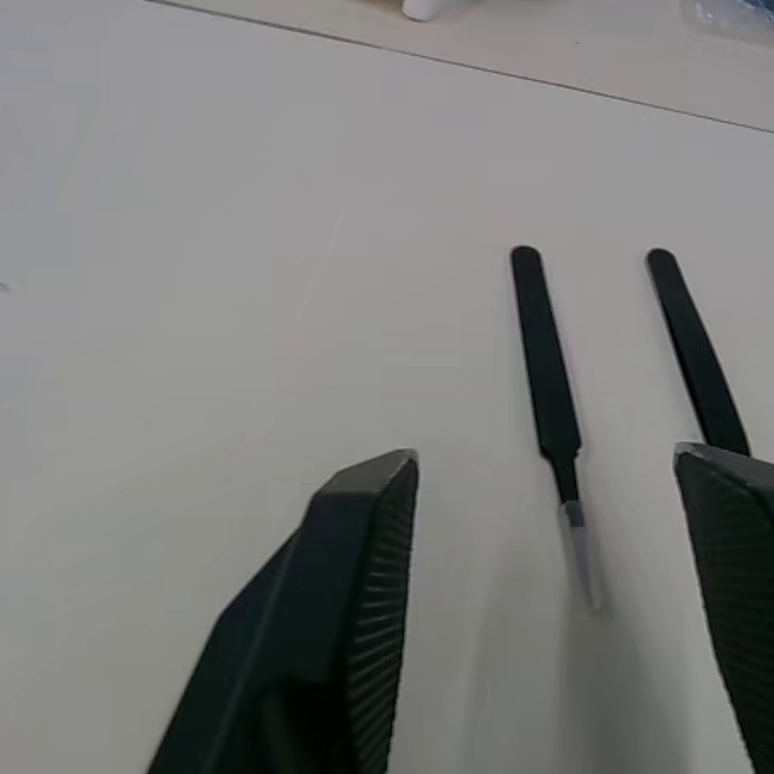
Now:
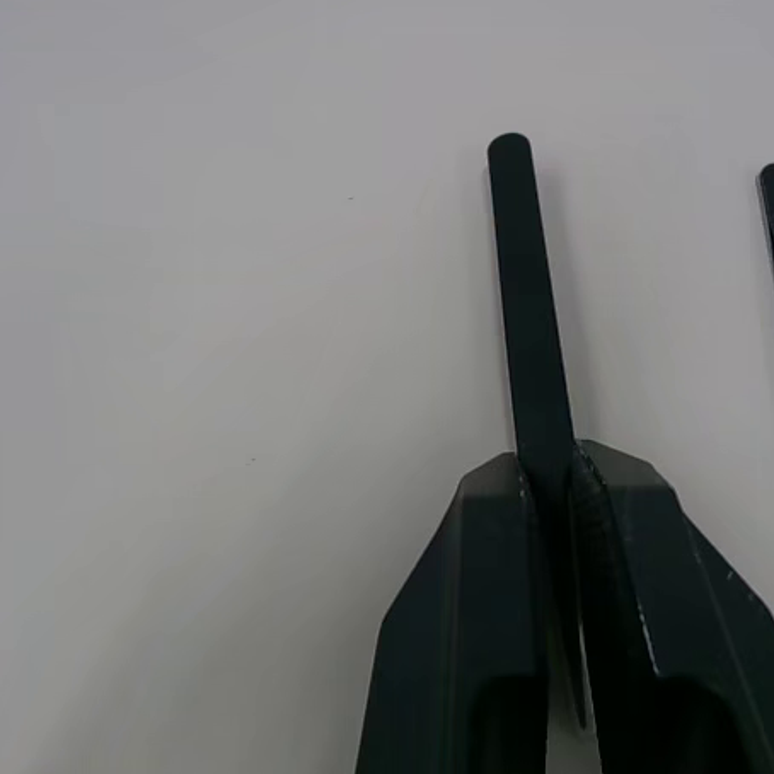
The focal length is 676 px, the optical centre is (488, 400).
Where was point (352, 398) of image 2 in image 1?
[392, 424]
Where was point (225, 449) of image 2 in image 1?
[299, 468]
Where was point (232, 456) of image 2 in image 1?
[305, 472]
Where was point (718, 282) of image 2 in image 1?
[645, 328]
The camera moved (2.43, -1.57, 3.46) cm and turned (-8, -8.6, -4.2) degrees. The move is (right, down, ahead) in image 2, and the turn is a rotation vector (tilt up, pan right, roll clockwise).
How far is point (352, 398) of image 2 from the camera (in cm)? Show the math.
Same point in image 1: (392, 424)
Lens distortion: small
Without the rotation = (392, 424) rotated by (8, 8.6, 4.2) degrees = (496, 326)
Parallax in x = 496 - 352 = 144 px
Pixels from centre = 496 - 488 = 8 px
Depth = (focal length * move right - pixels from centre * move ahead) / parallax = (676 * 2.43 - 8 * 3.46) / 144 = (1642.68 - 27.68) / 144 = 1615 / 144 = 11.2 cm
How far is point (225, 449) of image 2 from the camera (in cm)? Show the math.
Same point in image 1: (299, 468)
Lens distortion: small
Without the rotation = (299, 468) rotated by (8, 8.6, 4.2) degrees = (404, 363)
Parallax in x = 404 - 225 = 179 px
Pixels from centre = 404 - 488 = -84 px
Depth = (focal length * move right - pixels from centre * move ahead) / parallax = (676 * 2.43 - (-84) * 3.46) / 179 = (1642.68 - (-290.64)) / 179 = 1933.32 / 179 = 10.8 cm
